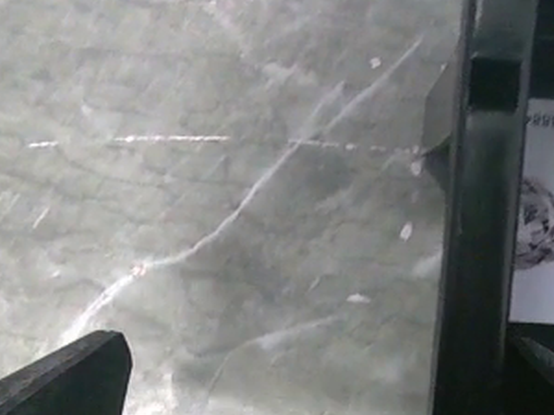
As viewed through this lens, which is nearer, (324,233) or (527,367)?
(527,367)

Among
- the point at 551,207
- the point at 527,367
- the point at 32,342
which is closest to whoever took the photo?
the point at 527,367

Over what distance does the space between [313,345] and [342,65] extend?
0.232 ft

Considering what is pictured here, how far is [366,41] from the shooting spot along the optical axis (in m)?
0.180

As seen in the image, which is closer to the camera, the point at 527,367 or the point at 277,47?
the point at 527,367

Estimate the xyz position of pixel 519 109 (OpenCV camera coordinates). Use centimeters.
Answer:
(3.3, -1.3, 9.8)

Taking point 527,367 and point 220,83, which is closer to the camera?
point 527,367

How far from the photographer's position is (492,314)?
0.101 metres

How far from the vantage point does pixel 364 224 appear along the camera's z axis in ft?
0.593

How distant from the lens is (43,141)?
19.2cm

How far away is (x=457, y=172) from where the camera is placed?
0.101 metres

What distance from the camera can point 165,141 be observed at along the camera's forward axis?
18.7 centimetres

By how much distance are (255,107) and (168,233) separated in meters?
0.039

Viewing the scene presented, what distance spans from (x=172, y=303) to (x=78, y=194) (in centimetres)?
3.7

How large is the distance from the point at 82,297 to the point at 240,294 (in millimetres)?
42

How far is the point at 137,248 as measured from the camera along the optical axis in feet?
0.619

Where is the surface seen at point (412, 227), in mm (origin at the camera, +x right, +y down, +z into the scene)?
(34, 5, 179)

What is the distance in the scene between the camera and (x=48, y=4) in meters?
0.191

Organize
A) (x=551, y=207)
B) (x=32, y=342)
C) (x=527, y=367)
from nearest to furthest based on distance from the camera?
(x=527, y=367), (x=551, y=207), (x=32, y=342)

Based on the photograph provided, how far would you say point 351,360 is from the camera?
0.595ft

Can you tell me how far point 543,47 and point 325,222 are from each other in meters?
0.067

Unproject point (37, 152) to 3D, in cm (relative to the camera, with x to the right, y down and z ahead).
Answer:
(-6.1, -1.4, 19.2)

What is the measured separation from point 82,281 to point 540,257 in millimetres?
116
